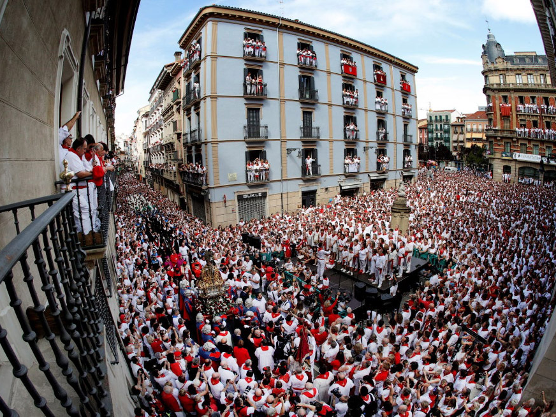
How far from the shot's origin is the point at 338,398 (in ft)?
20.1

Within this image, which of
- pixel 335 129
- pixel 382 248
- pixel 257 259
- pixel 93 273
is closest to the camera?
pixel 93 273

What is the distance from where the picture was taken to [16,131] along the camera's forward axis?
3.17 m

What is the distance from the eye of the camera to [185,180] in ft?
85.5

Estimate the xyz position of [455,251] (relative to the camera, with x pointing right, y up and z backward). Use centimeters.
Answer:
(780, -189, -1386)

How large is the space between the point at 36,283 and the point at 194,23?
2386 centimetres

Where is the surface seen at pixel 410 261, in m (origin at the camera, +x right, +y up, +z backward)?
(5.71, -2.27, -13.63)

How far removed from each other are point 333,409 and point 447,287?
6434mm

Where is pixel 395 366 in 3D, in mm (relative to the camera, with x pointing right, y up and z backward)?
(2444, -3309, -6597)

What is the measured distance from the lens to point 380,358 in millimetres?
6969

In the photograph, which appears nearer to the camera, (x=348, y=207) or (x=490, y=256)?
(x=490, y=256)

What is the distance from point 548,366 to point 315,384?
5470 millimetres

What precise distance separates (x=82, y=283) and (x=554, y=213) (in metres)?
24.0

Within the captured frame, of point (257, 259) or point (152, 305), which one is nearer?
point (152, 305)

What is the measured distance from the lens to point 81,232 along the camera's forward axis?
480 cm

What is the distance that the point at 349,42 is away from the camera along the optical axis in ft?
92.1

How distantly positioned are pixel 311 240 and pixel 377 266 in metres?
4.72

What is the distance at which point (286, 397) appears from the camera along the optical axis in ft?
18.7

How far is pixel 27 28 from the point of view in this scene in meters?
3.33

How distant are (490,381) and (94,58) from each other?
43.8 ft

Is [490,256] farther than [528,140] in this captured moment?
No

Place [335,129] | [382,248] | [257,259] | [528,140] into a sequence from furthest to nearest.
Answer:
[528,140], [335,129], [257,259], [382,248]

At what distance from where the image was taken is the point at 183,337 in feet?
25.3
